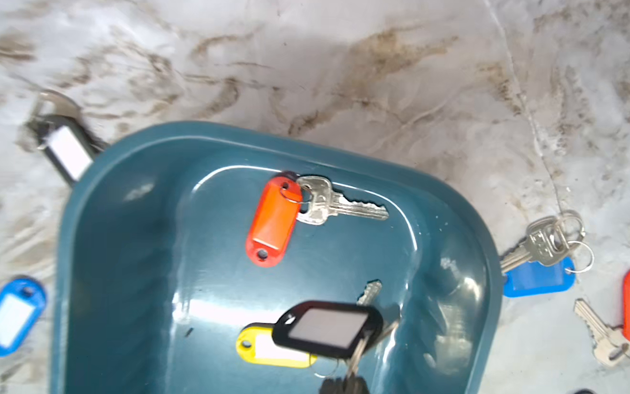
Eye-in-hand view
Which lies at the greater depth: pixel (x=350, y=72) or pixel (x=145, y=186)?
pixel (x=350, y=72)

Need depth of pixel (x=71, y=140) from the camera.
7.0 inches

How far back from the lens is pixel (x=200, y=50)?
6.8 inches

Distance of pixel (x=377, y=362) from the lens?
7.5 inches

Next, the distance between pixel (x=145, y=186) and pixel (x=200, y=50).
2.8 inches

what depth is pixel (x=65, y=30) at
6.8 inches

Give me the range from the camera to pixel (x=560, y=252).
6.9 inches

